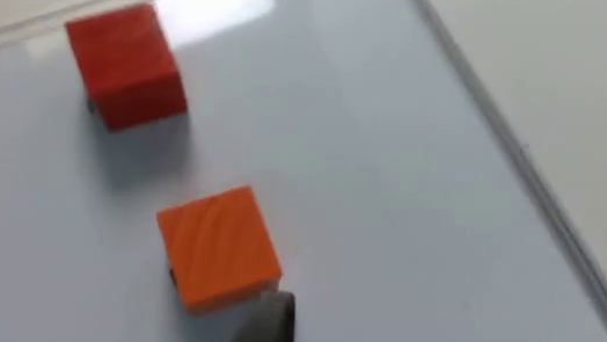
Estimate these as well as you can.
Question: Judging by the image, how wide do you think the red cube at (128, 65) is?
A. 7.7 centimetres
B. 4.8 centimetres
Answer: B.

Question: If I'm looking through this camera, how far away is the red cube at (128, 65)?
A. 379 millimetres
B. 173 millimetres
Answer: A.

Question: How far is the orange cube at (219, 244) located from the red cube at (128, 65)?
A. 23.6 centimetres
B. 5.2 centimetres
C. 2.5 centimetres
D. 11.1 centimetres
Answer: D.

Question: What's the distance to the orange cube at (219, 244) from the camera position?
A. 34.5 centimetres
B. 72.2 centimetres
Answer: A.

